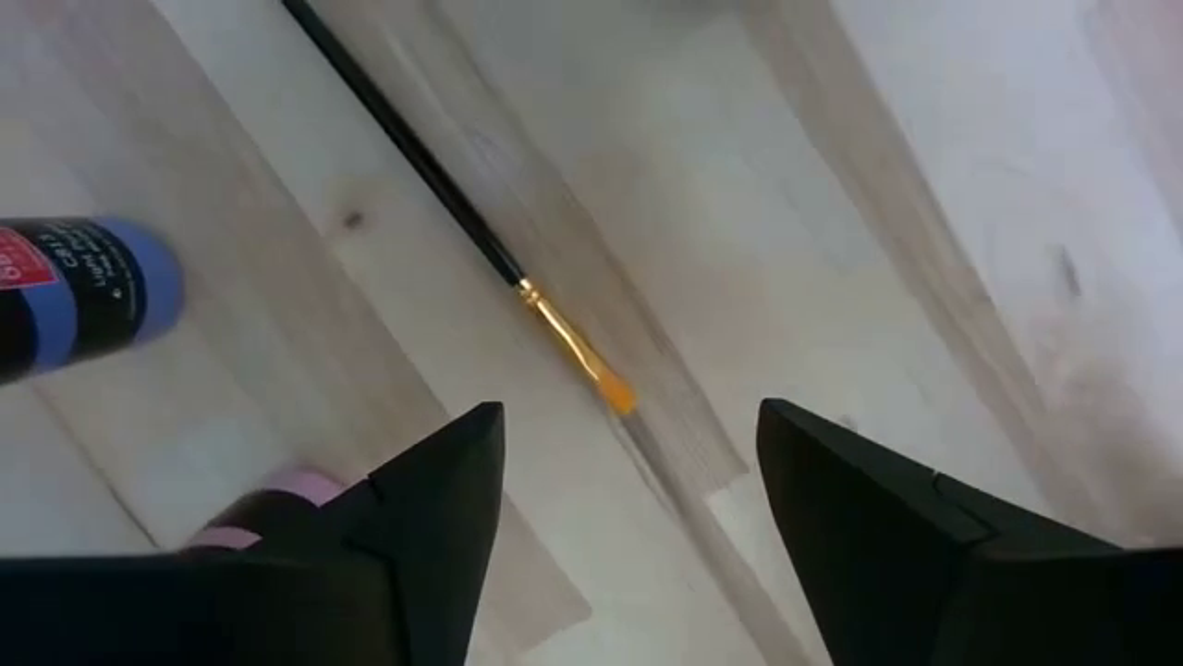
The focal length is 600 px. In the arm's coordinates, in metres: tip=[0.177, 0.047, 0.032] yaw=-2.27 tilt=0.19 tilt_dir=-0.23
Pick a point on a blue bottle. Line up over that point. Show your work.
Blue bottle: at (84, 287)
Spot straight below the gripper: (644, 366)
Gap right in the picture ≈ -0.118 m
Gap up in the picture ≈ 0.024 m
Picture right, in the arm's axes = (cos(yaw), sin(yaw)) = (cos(-2.27), sin(-2.27)) = (-0.644, -0.765)
Picture up, in the arm's axes = (-sin(yaw), cos(yaw)) = (0.765, -0.644)
Move = gap right × picture right + gap up × picture up = -0.118 × (-0.644, -0.765) + 0.024 × (0.765, -0.644) = (0.094, 0.075) m
New position = tip + move = (0.177, 0.047) + (0.094, 0.075) = (0.271, 0.122) m
Distance to move = √(0.094² + 0.075²) = 0.120 m
Lined up already (within 0.02 m)? 0.120 ≥ 0.02, so no
